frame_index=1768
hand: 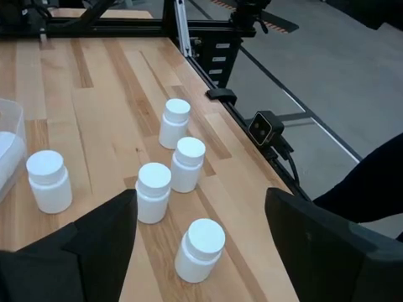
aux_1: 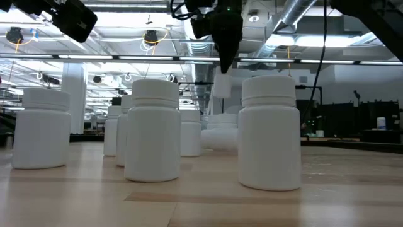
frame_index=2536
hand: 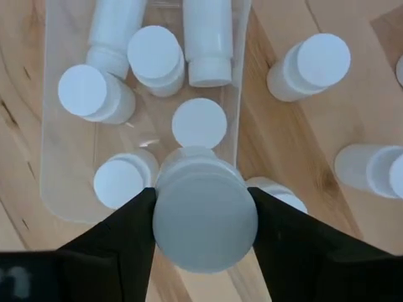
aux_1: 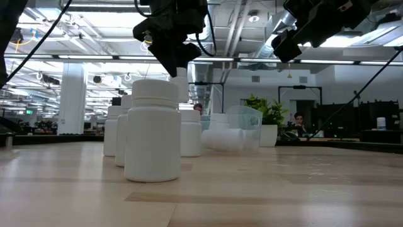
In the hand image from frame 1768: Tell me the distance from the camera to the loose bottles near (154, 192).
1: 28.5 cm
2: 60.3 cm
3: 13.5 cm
1
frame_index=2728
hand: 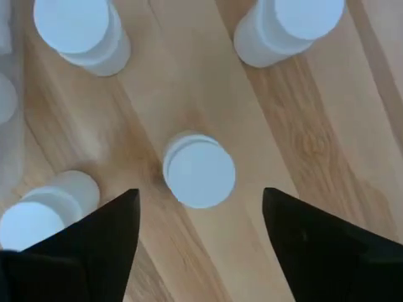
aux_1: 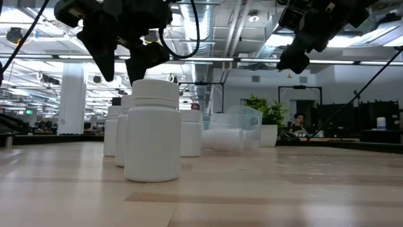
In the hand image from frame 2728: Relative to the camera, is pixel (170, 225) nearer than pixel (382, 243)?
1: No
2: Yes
1
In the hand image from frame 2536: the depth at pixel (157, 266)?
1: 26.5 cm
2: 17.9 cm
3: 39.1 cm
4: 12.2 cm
1
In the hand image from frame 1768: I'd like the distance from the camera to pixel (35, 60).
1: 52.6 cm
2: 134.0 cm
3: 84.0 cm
1
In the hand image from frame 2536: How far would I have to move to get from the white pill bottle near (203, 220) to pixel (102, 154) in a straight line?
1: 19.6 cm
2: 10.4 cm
1
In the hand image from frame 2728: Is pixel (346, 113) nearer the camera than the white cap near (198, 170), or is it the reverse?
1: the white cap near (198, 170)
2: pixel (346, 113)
1
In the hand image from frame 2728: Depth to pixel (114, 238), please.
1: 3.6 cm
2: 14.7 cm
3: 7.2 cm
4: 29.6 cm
3
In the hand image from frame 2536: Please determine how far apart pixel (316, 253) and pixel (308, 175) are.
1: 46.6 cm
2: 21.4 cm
2
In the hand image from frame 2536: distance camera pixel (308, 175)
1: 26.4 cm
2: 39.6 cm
1
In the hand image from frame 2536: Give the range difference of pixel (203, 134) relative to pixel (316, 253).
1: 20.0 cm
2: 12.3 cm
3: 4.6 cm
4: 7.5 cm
2
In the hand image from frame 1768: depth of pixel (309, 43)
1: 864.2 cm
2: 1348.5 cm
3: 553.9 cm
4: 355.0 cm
4
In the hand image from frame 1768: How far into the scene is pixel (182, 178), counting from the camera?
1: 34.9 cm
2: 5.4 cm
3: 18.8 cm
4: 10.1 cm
1
